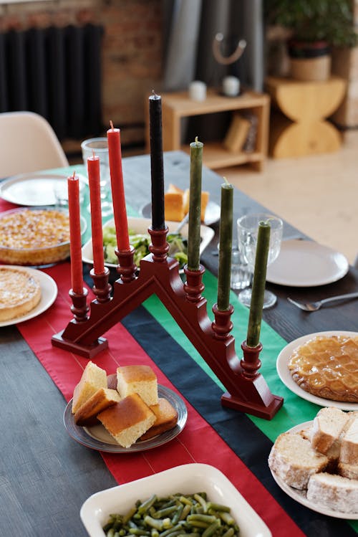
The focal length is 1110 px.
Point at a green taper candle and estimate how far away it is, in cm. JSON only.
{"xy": [195, 205], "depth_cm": 171.4}
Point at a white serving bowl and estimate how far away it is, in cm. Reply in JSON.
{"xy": [168, 487], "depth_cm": 159.1}
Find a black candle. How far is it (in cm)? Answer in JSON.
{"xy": [156, 162], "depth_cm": 172.3}
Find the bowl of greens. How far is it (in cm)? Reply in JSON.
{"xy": [144, 241], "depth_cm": 225.2}
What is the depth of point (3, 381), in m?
1.896
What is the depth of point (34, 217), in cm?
243.2
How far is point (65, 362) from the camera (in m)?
1.941
